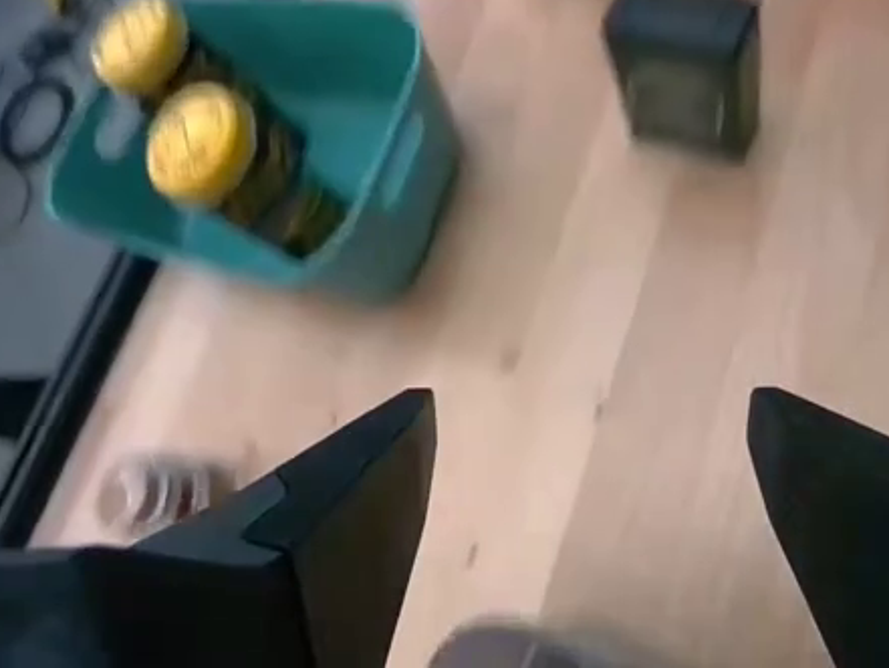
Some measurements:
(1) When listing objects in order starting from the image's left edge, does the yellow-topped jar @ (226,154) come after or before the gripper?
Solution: before
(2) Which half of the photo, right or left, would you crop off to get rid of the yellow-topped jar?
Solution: left
